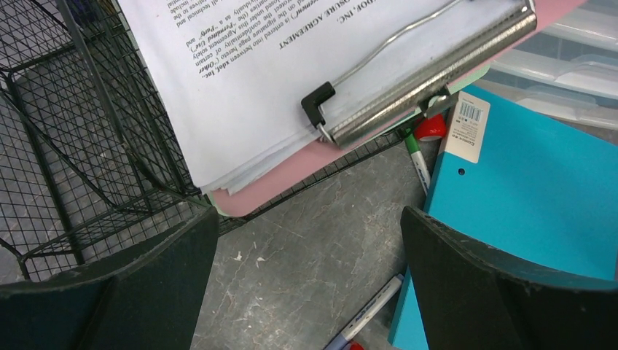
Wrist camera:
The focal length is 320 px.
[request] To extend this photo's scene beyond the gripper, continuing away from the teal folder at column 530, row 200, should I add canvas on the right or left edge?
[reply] Left.
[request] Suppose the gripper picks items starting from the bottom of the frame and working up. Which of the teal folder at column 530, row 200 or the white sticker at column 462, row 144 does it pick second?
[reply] The white sticker.
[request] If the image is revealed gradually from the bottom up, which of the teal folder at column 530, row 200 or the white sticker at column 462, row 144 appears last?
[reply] The white sticker.
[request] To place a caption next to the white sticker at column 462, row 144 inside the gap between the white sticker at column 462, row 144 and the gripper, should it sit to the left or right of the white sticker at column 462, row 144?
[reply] Left.
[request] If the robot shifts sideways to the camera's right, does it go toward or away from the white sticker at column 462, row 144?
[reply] Toward.
